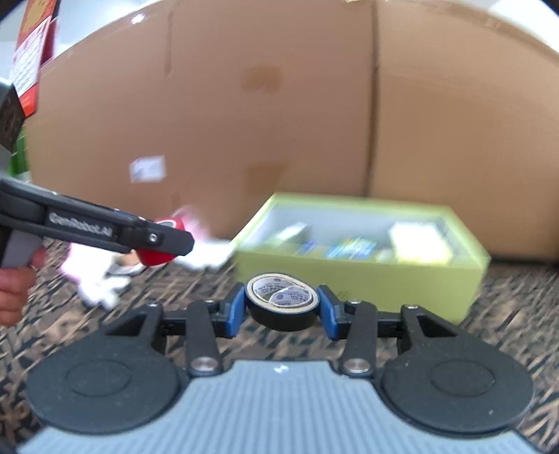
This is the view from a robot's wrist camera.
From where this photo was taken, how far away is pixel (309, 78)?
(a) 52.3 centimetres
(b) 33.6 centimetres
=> (b) 33.6 centimetres
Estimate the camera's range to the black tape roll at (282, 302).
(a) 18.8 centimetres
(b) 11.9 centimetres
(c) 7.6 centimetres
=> (b) 11.9 centimetres
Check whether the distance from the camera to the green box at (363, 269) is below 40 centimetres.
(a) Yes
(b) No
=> (a) Yes
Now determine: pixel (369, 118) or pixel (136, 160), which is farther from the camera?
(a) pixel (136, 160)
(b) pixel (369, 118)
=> (a) pixel (136, 160)
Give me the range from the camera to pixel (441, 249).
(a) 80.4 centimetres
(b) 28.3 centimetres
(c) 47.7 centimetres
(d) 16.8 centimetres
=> (b) 28.3 centimetres
